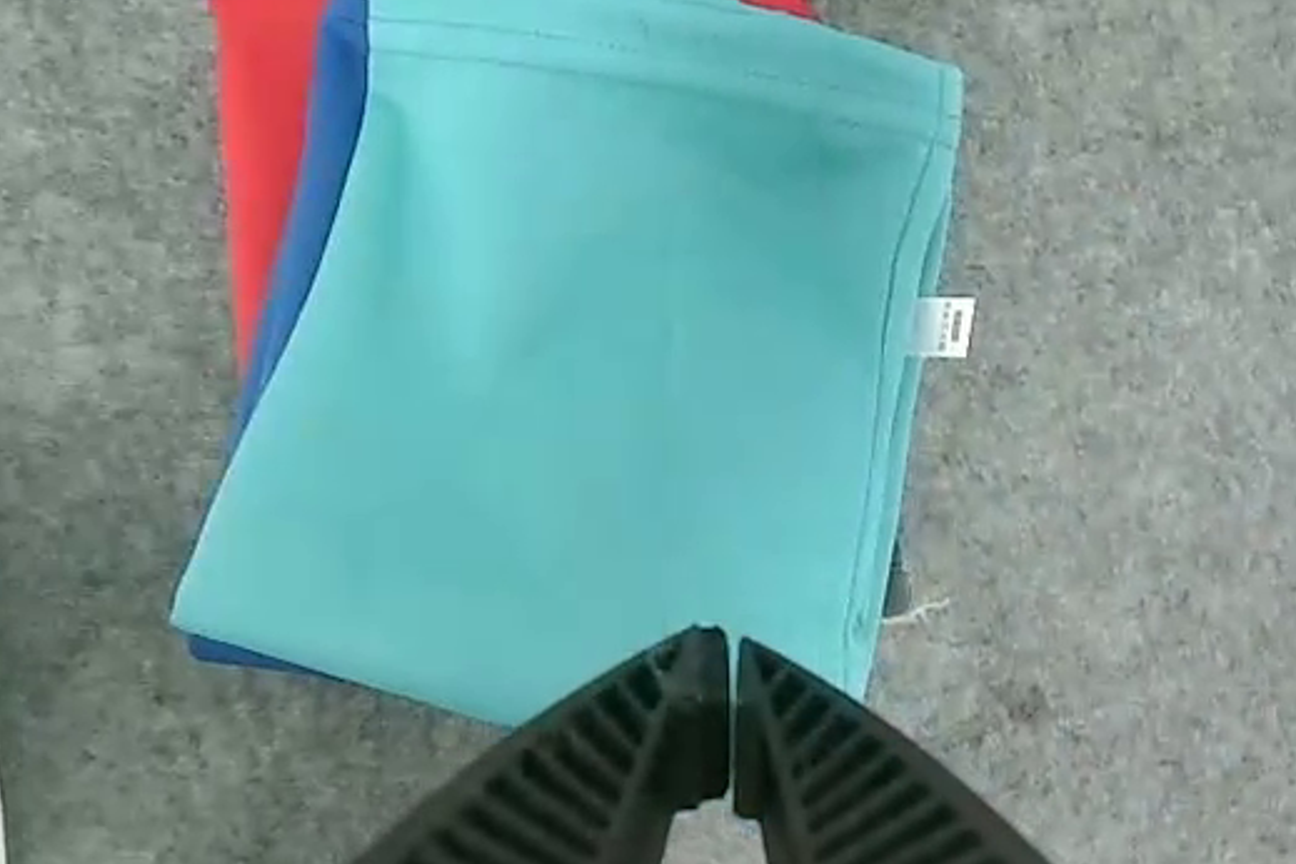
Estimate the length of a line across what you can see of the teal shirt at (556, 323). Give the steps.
Physical span ~ 14.8 cm
Endpoints: (276, 262), (913, 402)
Span in the image = sqrt((913 - 276)**2 + (402 - 262)**2) = 652 px
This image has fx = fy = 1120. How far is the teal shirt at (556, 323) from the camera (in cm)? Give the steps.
Depth = focal length * physical span / span in the image = 1120 * 14.8 / 652 = 25.4 cm
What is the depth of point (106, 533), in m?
0.276
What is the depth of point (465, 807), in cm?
9.8
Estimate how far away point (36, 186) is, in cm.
27.4
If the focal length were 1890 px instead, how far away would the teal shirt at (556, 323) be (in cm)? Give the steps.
Depth = focal length * physical span / span in the image = 1890 * 14.8 / 652 = 42.9 cm
